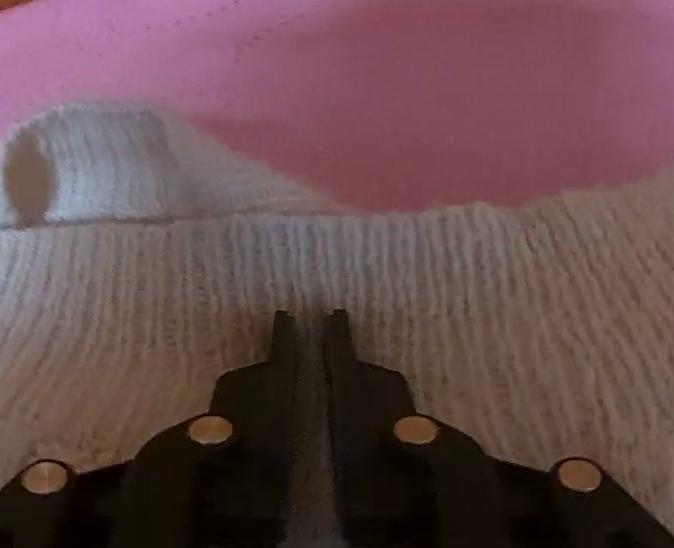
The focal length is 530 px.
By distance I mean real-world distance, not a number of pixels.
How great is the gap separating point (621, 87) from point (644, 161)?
4.4 cm

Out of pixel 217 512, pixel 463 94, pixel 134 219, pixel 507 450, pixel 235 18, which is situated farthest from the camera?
pixel 235 18

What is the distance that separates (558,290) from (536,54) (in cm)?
13.5

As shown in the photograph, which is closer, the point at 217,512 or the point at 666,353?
the point at 217,512

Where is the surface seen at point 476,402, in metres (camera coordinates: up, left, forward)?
(-0.031, -0.033, 0.121)

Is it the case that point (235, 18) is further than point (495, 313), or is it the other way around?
point (235, 18)

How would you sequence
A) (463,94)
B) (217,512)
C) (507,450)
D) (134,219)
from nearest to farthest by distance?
(217,512) → (507,450) → (134,219) → (463,94)

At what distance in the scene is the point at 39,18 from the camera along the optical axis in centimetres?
29.5

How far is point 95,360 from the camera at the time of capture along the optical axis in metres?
0.13

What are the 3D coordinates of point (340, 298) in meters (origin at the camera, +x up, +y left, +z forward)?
(-0.006, -0.001, 0.138)

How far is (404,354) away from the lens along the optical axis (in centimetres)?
13.0

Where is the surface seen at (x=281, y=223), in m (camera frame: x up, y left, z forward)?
(0.014, 0.016, 0.148)

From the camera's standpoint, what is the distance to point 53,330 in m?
0.14

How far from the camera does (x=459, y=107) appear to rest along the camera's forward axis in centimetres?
20.1

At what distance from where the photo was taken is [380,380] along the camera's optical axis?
102 millimetres

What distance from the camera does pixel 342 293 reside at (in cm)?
13.9

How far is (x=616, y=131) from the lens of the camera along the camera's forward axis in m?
0.19

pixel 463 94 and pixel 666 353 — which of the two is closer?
pixel 666 353

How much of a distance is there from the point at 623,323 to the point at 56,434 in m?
0.15

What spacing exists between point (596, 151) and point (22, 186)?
8.28 inches

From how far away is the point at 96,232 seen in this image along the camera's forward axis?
15.3 cm

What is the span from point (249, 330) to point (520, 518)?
0.276ft
